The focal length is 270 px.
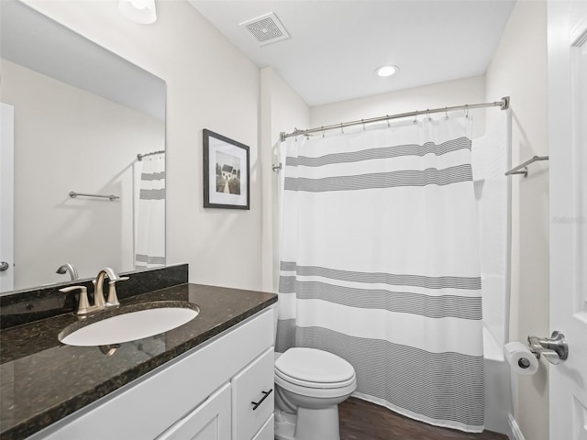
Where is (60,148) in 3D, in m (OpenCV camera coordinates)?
(-0.84, -0.26, 0.97)

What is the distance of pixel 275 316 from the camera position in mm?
2150

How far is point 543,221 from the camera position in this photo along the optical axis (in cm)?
121

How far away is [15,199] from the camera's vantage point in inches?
34.1

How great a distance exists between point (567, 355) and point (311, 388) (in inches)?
43.8

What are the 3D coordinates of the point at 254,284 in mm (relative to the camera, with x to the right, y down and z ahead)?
(-305, 506, 2119)

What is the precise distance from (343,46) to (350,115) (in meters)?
0.92

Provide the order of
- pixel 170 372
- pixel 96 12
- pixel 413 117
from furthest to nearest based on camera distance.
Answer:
pixel 413 117 > pixel 96 12 > pixel 170 372

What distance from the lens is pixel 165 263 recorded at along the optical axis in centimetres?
138

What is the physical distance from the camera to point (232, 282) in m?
1.86

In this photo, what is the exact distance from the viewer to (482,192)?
7.07 feet

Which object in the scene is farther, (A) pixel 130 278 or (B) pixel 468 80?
(B) pixel 468 80

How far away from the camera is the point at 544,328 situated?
118 cm

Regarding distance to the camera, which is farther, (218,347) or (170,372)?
(218,347)

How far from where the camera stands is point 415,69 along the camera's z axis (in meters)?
2.22

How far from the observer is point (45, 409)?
44 cm

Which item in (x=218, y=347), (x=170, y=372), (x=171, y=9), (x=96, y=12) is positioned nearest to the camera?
(x=170, y=372)

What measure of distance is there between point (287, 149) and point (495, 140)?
1.46m

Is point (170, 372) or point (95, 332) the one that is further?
point (95, 332)

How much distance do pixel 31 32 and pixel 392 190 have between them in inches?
71.8

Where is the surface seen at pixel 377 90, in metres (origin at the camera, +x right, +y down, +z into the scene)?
(0.80, -1.24, 2.58)

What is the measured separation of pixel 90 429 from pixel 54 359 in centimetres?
21

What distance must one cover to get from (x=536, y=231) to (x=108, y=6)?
2170 millimetres
